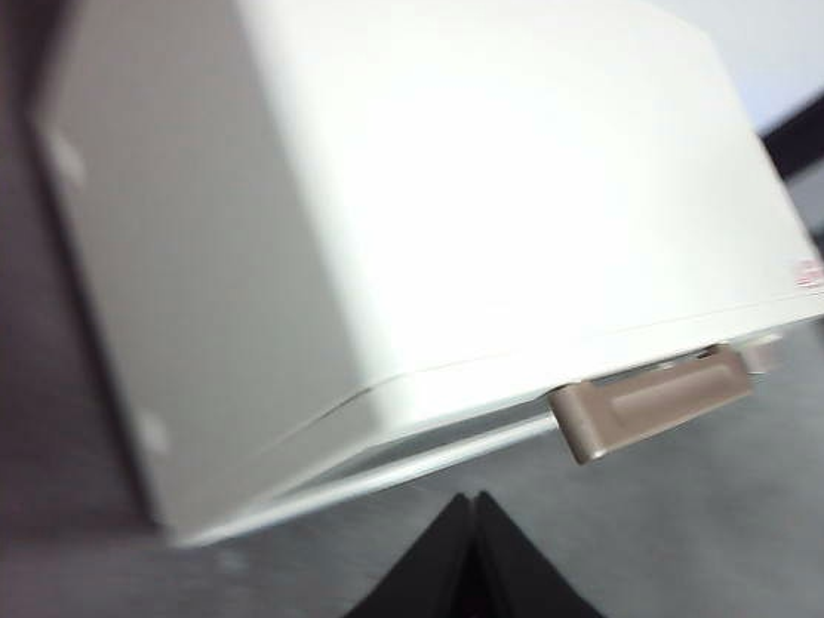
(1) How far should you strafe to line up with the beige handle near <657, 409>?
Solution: Right by 7.0 cm.
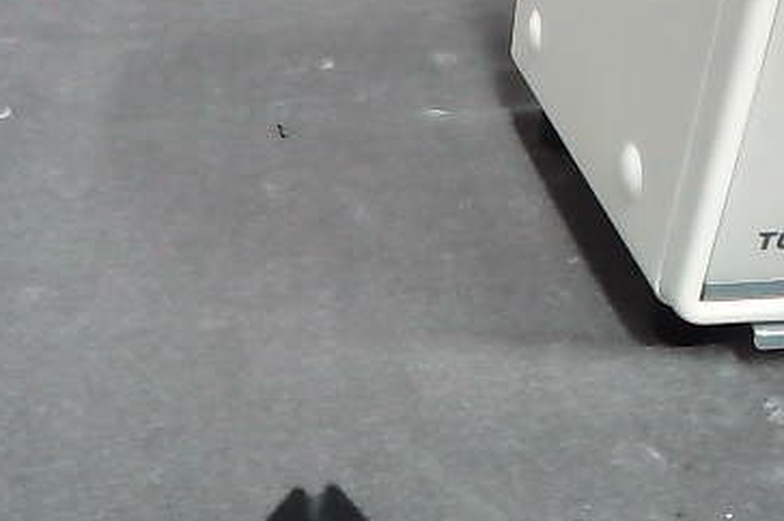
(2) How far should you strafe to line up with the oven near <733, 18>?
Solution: Right by 10.6 cm.
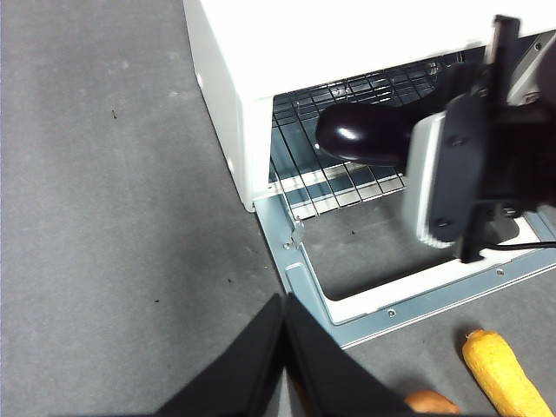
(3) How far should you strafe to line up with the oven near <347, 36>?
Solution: Right by 4.5 cm.
